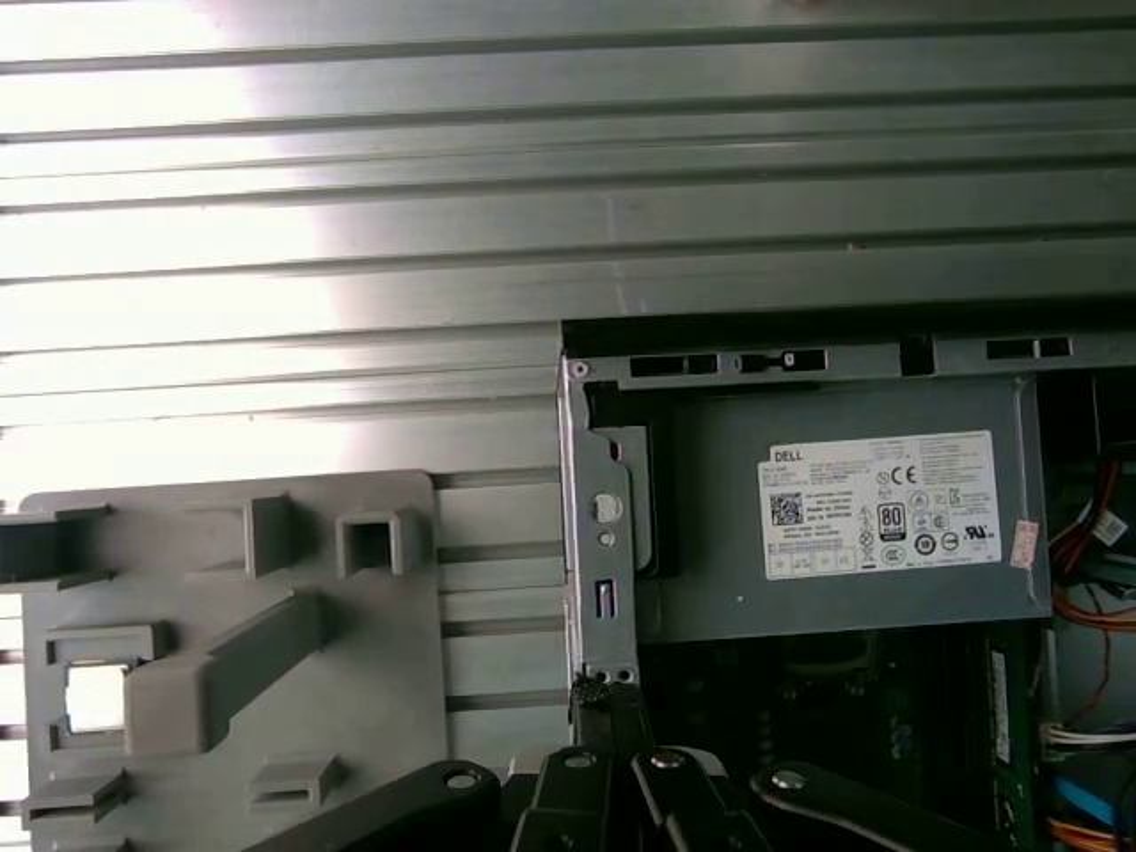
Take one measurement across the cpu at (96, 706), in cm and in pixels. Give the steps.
Actual size ≈ 3.5 cm
Opposite edges: (96, 662), (96, 732)
Size in pixels = 732 − 662 = 70 px
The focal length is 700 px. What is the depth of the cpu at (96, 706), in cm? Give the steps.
Depth = focal length × actual size / size in pixels = 700 × 3.5 / 70 = 35.0 cm
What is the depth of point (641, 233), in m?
0.39
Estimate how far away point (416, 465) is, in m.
0.38
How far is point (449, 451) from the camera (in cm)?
38.1
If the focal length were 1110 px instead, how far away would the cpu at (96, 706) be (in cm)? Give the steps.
Depth = focal length × actual size / size in pixels = 1110 × 3.5 / 70 = 55.5 cm
